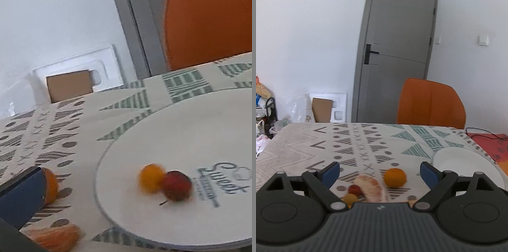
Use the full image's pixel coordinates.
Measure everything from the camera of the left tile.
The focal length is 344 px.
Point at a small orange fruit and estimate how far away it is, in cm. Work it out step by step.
Location: (152, 176)
Edge pixels: (145, 193), (155, 164)
Size in pixels = sqrt((155 - 145)**2 + (193 - 164)**2) = 31 px
True size ~ 2.5 cm
Depth = focal length * true size / size in pixels = 344 * 2.5 / 31 = 27.7 cm
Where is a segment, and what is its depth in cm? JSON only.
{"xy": [57, 238], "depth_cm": 24.1}
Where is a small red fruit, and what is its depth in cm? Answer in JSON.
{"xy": [177, 185], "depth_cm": 26.0}
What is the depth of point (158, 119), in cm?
34.3
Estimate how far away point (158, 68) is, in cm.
179.8
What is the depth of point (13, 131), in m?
0.510
